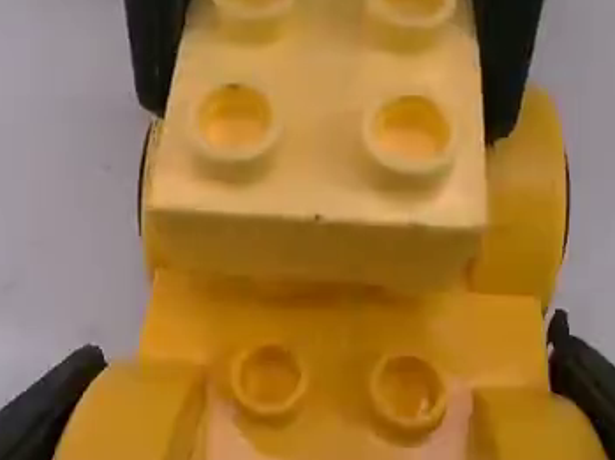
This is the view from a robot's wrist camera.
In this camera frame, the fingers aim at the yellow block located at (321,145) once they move up.
